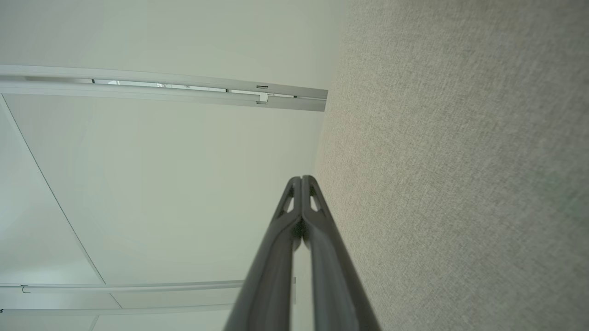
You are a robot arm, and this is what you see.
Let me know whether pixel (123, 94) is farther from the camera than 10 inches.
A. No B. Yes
B.
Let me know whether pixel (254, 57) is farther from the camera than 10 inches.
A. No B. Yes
B.
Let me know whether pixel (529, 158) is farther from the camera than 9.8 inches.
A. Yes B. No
B.
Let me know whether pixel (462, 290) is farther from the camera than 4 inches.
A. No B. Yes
B.
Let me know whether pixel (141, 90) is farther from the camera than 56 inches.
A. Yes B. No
B.
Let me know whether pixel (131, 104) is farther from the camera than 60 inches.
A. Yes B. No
B.
